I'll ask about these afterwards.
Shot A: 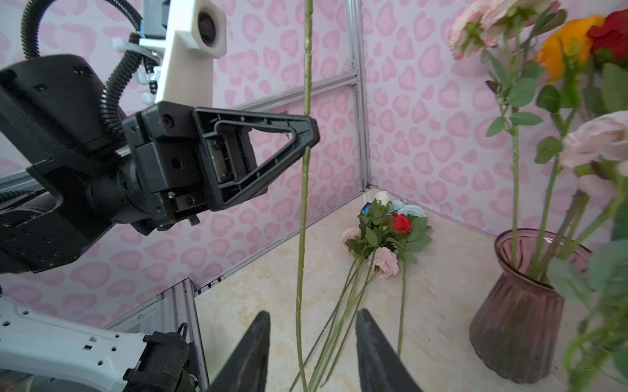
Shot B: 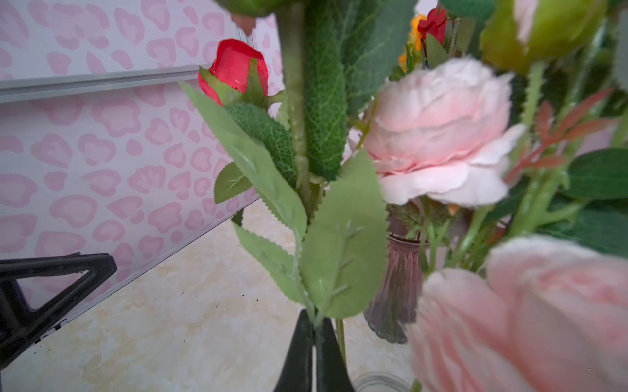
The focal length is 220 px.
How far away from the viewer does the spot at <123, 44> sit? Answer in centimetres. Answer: Its depth is about 47.7 centimetres.
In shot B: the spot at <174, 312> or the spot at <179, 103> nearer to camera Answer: Going with the spot at <174, 312>.
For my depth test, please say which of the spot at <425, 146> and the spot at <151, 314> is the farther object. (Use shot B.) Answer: The more distant is the spot at <151, 314>.
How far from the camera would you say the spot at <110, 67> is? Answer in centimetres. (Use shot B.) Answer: That's 46.9 centimetres.
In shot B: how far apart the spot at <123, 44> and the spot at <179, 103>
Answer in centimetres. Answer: 14.5 centimetres
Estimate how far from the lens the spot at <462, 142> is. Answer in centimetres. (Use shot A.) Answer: That's 57.8 centimetres.
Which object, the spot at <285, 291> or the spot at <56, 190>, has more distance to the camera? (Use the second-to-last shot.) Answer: It would be the spot at <285, 291>.
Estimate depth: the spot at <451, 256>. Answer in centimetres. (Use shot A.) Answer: It's about 55.2 centimetres away.
